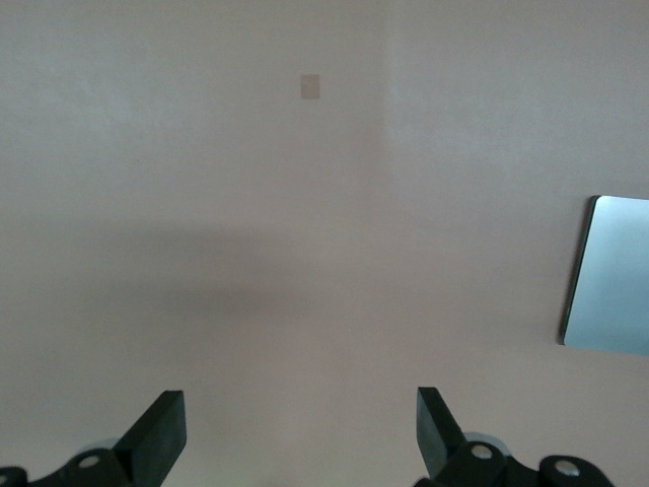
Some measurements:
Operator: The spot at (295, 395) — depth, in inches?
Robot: Around 23 inches
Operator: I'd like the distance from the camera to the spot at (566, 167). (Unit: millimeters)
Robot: Around 505 millimeters
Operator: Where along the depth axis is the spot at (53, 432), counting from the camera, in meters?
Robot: Around 0.61 meters
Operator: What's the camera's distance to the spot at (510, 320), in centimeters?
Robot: Around 55 centimeters
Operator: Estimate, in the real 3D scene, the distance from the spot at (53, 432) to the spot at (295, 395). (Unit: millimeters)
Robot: Around 388 millimeters
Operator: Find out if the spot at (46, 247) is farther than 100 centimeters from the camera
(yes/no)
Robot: No
